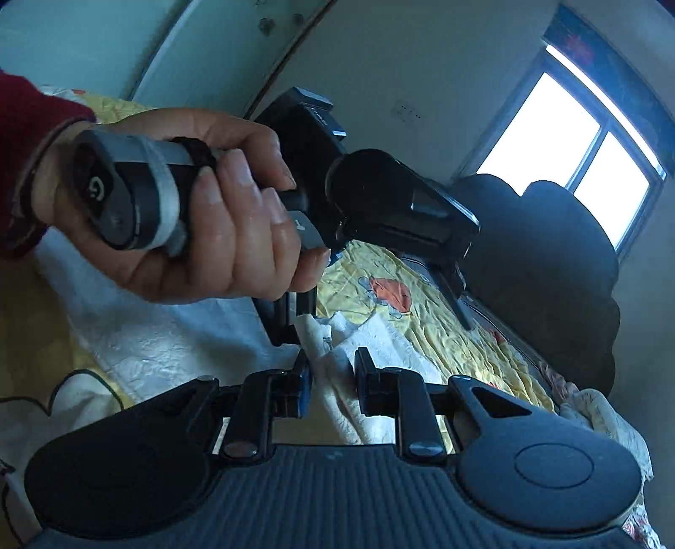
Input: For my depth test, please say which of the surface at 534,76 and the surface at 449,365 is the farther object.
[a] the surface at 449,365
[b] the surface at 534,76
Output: b
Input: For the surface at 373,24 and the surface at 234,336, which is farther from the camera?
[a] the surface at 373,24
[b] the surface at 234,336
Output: a
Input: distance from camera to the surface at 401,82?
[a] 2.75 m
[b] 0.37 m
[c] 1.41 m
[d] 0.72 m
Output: c
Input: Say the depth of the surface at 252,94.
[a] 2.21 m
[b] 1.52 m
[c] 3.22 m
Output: b
